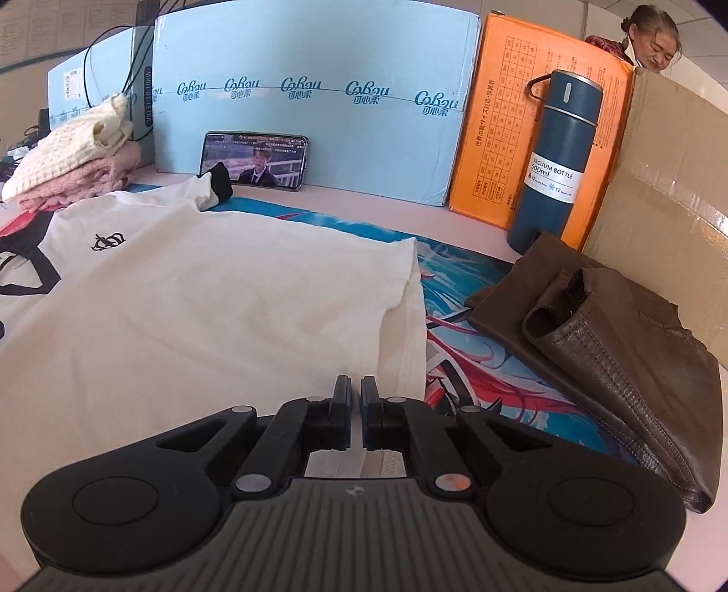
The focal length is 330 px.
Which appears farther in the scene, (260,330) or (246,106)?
(246,106)

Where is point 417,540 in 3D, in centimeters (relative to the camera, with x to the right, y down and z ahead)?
(1.0, 3.5, 4.1)

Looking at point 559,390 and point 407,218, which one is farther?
point 407,218

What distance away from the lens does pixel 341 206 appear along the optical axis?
409 mm

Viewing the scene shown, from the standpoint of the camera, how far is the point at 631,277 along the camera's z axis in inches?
12.66

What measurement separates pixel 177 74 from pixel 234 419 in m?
0.540

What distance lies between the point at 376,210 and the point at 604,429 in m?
0.343

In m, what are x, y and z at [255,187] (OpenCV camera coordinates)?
(-0.136, -0.162, 0.443)

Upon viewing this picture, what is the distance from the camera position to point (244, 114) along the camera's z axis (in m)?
0.413

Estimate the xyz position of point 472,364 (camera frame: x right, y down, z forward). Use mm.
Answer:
(79, 40, 212)

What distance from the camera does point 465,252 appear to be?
345mm

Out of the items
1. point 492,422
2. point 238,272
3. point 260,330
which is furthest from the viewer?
point 238,272

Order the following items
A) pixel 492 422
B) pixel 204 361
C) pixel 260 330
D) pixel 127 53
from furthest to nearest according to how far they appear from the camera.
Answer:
pixel 127 53 → pixel 260 330 → pixel 204 361 → pixel 492 422

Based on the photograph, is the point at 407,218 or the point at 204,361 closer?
the point at 204,361

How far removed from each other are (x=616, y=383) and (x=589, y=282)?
0.277 ft

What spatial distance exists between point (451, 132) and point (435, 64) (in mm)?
94

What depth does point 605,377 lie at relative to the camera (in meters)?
0.153

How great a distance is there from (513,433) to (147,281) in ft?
0.851

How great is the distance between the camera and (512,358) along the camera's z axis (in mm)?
220

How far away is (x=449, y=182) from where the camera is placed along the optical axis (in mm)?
433

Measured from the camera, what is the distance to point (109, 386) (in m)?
0.153

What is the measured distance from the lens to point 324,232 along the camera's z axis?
1.041 feet

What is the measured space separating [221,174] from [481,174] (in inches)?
12.99
